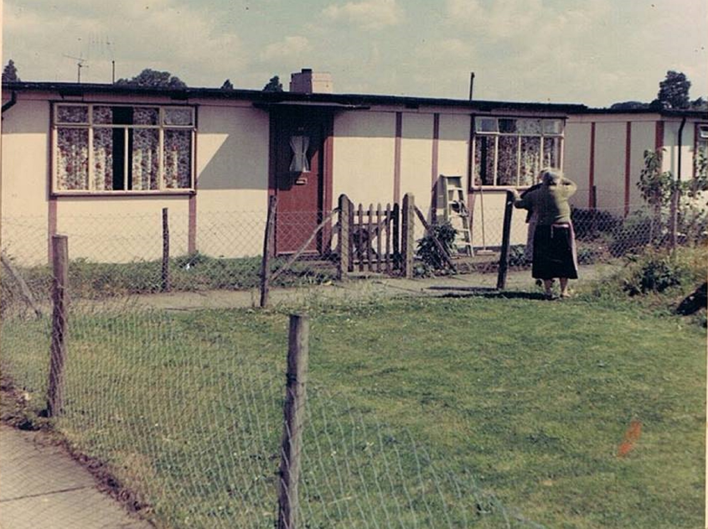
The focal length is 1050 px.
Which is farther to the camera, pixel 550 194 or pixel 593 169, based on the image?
pixel 593 169

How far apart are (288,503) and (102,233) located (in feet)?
40.4

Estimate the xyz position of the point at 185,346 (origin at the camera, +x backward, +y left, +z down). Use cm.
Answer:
(-973, 157, 76)

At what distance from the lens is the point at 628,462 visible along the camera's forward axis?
654 centimetres

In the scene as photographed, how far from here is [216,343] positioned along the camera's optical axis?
9977mm

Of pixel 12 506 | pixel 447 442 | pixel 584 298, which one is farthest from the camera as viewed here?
pixel 584 298

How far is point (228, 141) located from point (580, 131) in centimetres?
1100

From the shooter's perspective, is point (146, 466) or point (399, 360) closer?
point (146, 466)

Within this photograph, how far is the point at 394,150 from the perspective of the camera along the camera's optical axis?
18625mm

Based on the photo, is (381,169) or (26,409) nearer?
(26,409)

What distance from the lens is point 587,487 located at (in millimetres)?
6066

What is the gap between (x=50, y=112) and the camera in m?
15.6

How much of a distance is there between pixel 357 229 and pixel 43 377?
361 inches

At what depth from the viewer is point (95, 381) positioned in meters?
8.12

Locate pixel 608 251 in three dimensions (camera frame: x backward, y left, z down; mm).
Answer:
(-18641, -4525, -233)

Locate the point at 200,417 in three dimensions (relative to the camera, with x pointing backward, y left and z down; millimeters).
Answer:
(-7230, 1059, 1058)

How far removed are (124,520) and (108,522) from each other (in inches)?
3.2

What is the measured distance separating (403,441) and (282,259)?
9731 mm

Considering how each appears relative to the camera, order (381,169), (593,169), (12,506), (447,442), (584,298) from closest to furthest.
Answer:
(12,506)
(447,442)
(584,298)
(381,169)
(593,169)

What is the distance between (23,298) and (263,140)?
8.28 metres

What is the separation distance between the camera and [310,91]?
2014cm

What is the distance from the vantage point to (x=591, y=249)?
733 inches

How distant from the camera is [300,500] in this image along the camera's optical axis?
5.77m
